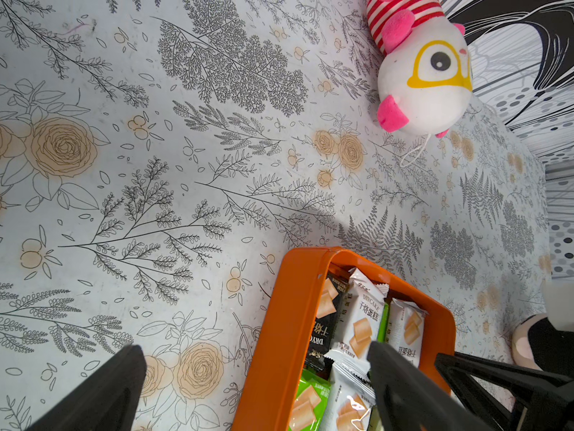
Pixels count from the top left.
- the white cookie packet seen at (356, 333) distance (gripper tips): 163 millimeters
